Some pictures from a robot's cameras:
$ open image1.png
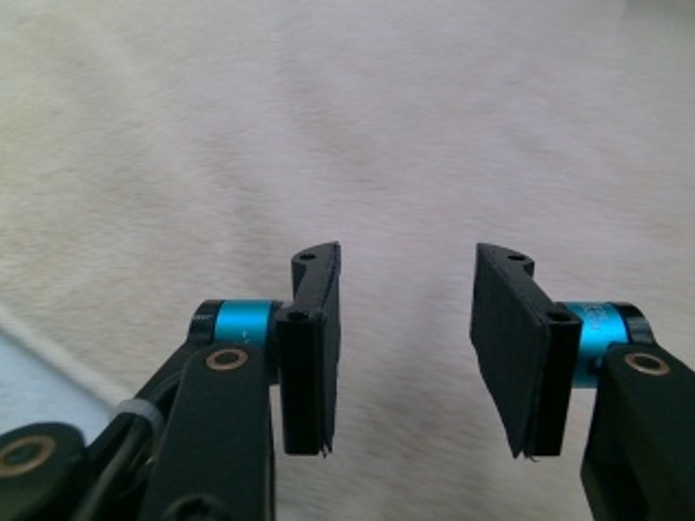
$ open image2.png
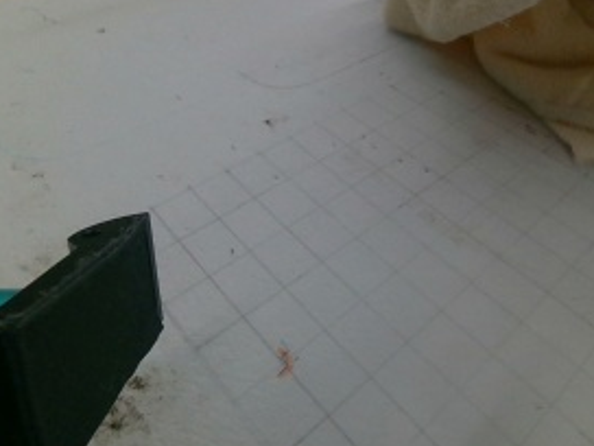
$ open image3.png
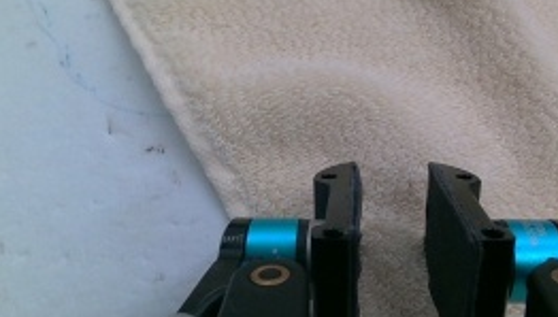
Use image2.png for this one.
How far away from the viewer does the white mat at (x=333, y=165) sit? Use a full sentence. Seen from the camera, the white mat at (x=333, y=165) lies at a depth of 23.6 cm.
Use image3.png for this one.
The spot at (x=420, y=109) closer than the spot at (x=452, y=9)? yes
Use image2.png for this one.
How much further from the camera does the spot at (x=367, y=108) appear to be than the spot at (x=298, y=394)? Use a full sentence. The spot at (x=367, y=108) sits deeper in the scene than the spot at (x=298, y=394), by 10.7 cm.
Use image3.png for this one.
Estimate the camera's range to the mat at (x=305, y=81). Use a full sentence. The camera sees the mat at (x=305, y=81) at a depth of 12.9 cm.
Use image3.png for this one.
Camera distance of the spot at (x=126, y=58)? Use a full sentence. The spot at (x=126, y=58) has a depth from the camera of 15.4 cm.
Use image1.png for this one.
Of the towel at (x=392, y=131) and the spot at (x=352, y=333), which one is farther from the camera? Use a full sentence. Checking the spot at (x=352, y=333) against the towel at (x=392, y=131), the farther from the camera turns out to be the towel at (x=392, y=131).
